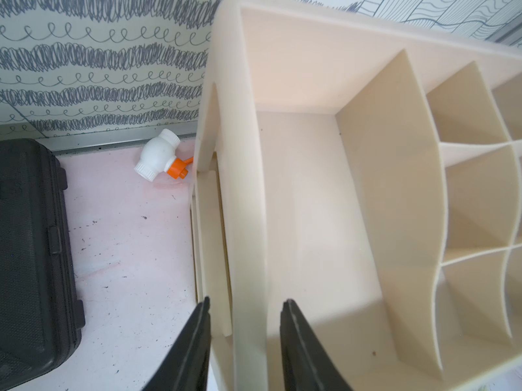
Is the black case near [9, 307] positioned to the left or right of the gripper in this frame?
left
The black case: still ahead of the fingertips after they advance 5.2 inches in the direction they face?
no
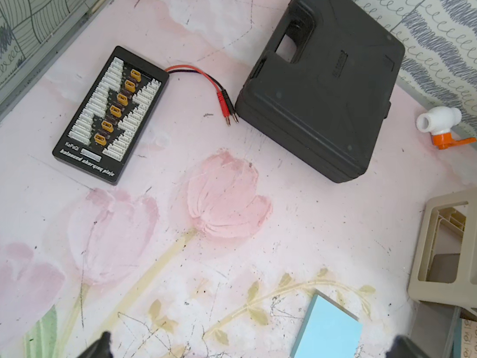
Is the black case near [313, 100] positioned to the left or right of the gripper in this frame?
right
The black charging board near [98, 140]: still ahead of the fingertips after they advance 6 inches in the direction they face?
yes
